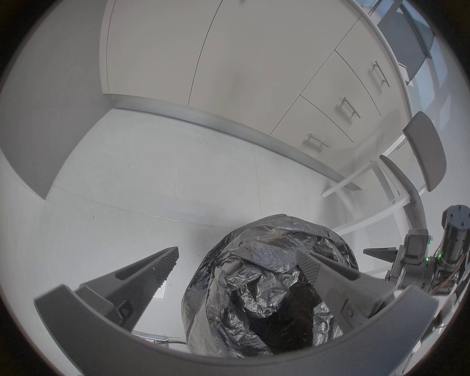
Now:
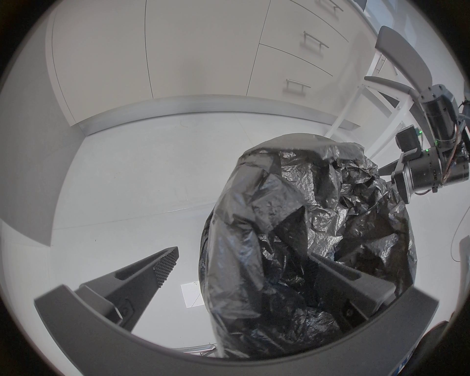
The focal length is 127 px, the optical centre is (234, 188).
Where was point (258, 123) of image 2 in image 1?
[270, 161]
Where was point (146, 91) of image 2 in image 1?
[184, 97]
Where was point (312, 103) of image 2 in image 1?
[324, 159]
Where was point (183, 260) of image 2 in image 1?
hidden
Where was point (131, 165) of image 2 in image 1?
[147, 160]
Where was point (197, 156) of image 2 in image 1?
[207, 177]
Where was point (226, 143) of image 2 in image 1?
[236, 173]
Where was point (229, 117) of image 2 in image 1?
[247, 147]
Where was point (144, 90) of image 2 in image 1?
[183, 95]
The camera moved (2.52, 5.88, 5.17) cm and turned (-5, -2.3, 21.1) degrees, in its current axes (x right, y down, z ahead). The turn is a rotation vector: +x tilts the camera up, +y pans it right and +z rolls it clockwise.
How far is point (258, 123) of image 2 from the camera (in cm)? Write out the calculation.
Match in image 1: (270, 161)
Lens distortion: too large to triangulate
Depth ≈ 56.7 cm
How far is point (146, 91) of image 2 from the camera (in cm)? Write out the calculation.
Match in image 1: (184, 97)
Lens distortion: too large to triangulate
Depth ≈ 32.8 cm
